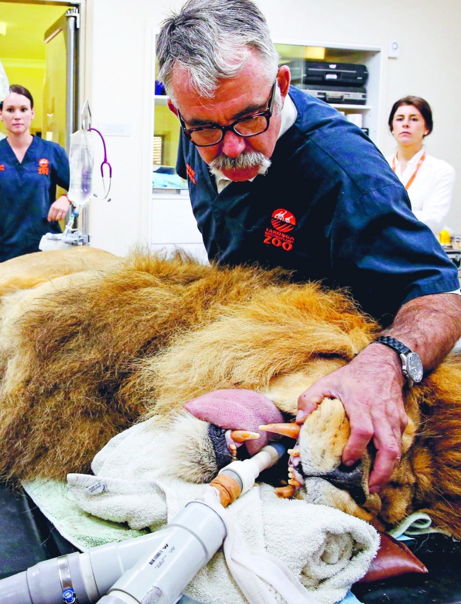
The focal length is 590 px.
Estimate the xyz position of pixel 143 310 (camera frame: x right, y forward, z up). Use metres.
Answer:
(-0.19, 1.28, -0.02)

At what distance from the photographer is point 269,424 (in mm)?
933

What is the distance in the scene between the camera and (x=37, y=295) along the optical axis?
1.54 metres

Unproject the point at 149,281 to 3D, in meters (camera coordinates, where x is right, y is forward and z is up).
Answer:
(-0.19, 1.38, 0.05)

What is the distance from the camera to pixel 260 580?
2.33 feet

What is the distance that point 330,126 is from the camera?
58.6 inches

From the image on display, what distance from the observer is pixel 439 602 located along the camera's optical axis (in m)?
0.81

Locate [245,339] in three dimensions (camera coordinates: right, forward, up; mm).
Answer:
(29, 1132, -72)

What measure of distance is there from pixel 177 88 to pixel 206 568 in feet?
3.30

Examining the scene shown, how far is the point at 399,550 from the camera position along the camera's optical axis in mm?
886

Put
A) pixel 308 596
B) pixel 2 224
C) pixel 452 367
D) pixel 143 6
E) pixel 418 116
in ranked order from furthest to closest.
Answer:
pixel 143 6 → pixel 418 116 → pixel 2 224 → pixel 452 367 → pixel 308 596

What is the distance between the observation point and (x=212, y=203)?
171 cm

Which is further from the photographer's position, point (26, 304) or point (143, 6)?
point (143, 6)

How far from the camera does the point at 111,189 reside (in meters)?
5.18

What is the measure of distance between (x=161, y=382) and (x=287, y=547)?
449mm

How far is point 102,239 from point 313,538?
4.73 meters

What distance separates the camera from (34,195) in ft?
11.9

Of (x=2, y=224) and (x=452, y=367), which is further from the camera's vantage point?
(x=2, y=224)

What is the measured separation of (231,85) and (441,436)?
0.82 meters

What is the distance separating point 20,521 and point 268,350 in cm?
51

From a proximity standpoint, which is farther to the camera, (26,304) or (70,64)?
(70,64)

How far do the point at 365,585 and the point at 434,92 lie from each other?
5.97 metres

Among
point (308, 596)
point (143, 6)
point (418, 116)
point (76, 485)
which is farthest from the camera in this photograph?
point (143, 6)
